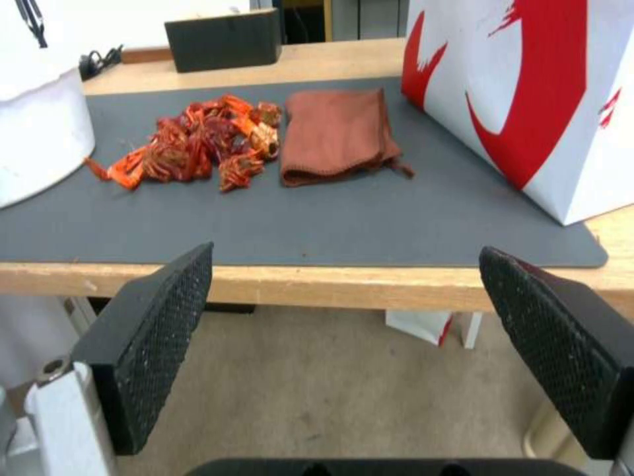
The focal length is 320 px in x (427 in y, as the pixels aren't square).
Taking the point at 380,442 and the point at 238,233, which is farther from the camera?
the point at 380,442

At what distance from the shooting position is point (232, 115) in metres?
0.46

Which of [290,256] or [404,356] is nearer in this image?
[290,256]

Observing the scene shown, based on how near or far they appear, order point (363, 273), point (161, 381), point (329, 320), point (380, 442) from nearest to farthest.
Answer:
point (161, 381), point (363, 273), point (380, 442), point (329, 320)

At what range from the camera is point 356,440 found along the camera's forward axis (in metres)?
0.97

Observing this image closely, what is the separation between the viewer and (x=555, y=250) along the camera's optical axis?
0.25m

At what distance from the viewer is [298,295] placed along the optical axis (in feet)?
0.83

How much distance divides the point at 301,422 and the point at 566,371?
40.61 inches

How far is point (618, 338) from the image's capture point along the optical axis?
74 mm

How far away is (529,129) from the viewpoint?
0.28m

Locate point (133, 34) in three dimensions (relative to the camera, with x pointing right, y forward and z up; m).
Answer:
(-0.472, 0.834, 0.403)

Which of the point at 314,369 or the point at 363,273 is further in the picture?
the point at 314,369

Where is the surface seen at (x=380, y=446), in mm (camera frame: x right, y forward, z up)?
(194, 959, -455)

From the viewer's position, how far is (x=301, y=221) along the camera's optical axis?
304 mm

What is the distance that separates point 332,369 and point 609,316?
1.09m

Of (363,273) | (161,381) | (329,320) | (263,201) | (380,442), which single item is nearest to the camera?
(161,381)

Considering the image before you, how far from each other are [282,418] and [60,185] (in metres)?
0.82

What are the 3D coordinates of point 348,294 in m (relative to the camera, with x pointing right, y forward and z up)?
(0.025, 0.246, -0.030)

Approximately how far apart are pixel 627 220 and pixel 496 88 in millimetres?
134

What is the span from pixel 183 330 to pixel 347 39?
9.125 feet

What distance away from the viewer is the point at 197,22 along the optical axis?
0.68 meters

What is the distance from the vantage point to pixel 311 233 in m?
0.29

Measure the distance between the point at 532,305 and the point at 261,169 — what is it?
317mm
